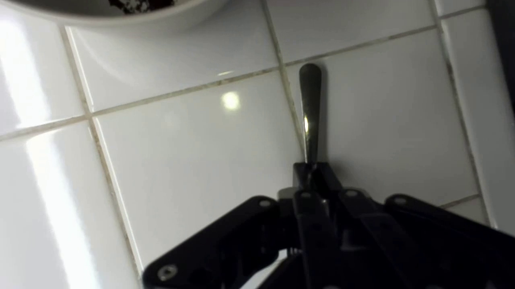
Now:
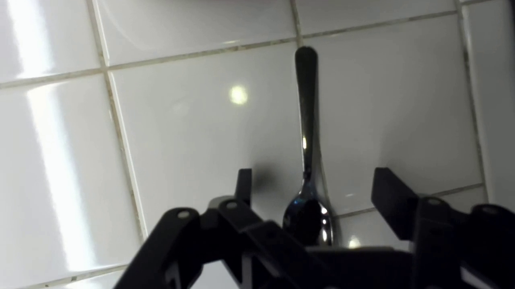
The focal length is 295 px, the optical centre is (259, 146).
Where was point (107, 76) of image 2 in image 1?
[92, 122]
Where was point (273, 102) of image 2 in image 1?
[261, 132]
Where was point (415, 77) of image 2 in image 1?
[401, 94]
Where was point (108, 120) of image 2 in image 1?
[97, 166]
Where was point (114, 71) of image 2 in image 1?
[99, 116]
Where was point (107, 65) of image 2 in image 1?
[91, 111]
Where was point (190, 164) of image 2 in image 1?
[182, 203]
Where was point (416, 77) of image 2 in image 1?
[402, 94]
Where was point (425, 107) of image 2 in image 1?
[413, 123]
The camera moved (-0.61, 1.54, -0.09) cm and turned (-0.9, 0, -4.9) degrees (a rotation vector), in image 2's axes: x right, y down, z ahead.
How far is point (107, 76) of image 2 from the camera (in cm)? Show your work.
In image 1: (92, 122)
Lens distortion: small
Corrected for the turn = (92, 122) rotated by (0.9, 0, 4.9) degrees = (95, 103)
Parallax in y = 103 - 76 = 27 px
Pixels from centre = 103 - 146 = -43 px
Depth = (focal length × move down - pixels from centre × move ahead) / parallax = (295 × 1.54 - (-43) × (-0.09)) / 27 = (454.3 - 3.87) / 27 = 450.43 / 27 = 16.7 cm
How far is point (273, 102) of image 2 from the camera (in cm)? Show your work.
In image 1: (261, 132)
Lens distortion: small
Corrected for the turn = (261, 132) rotated by (0.9, 0, 4.9) degrees = (262, 128)
Parallax in y = 128 - 102 = 26 px
Pixels from centre = 128 - 146 = -18 px
Depth = (focal length × move down - pixels from centre × move ahead) / parallax = (295 × 1.54 - (-18) × (-0.09)) / 26 = (454.3 - 1.62) / 26 = 452.68 / 26 = 17.4 cm
